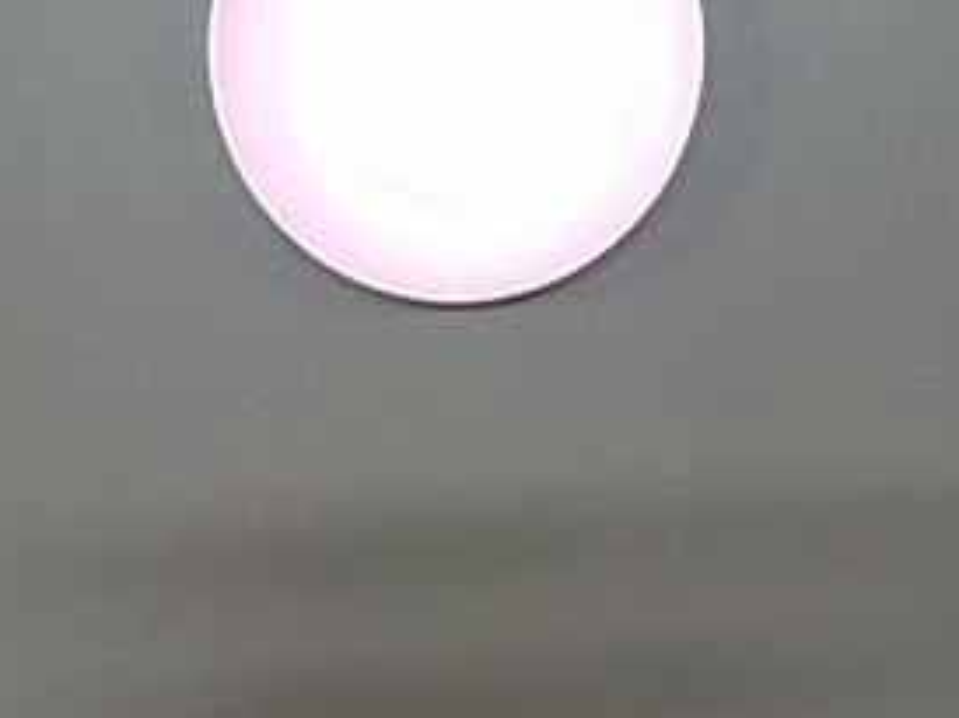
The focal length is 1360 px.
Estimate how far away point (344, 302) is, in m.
0.580
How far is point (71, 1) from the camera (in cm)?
56.1
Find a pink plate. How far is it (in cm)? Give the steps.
Position in the image: (456, 12)
Opposite edges: (211, 49), (701, 49)
Size in pixels = 701 - 211 = 490 px
Real size ≈ 19.6 cm
Depth = focal length * real size / size in pixels = 1360 * 19.6 / 490 = 54.4 cm
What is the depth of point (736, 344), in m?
0.580
